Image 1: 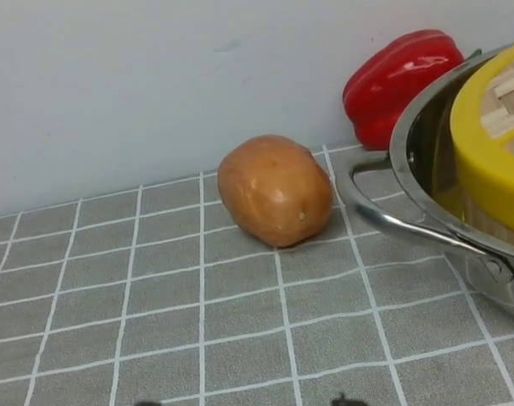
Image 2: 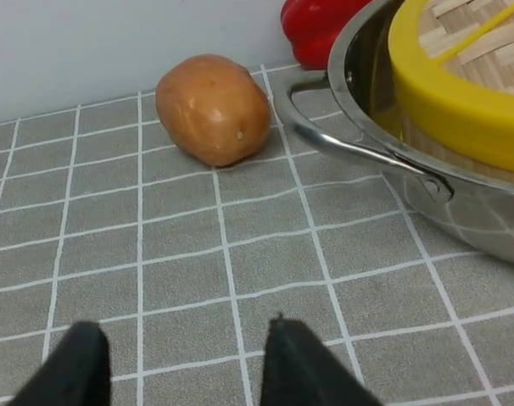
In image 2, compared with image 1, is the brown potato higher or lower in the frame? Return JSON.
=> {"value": "higher"}
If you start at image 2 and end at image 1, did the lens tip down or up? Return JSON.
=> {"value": "up"}
